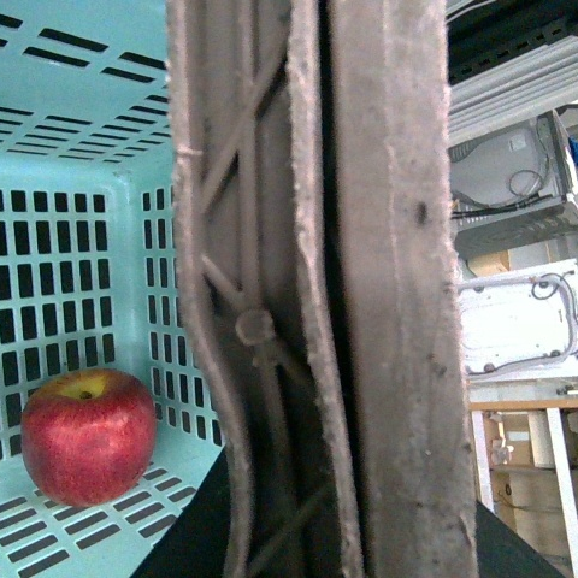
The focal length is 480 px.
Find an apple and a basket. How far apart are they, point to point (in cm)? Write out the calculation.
Apple: at (88, 434), depth: about 26.3 cm
Basket: at (4, 241), depth: about 29.4 cm
Offset in the image plane: about 12.7 cm
Depth offset = 29.4 - 26.3 = 3.1 cm
Total distance = sqrt(offset in the image plane^2 + depth offset^2) = sqrt(12.7^2 + 3.1^2) = 13.1 cm
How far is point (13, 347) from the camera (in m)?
0.304
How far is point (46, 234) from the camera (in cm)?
30.9
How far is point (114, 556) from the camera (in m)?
0.253
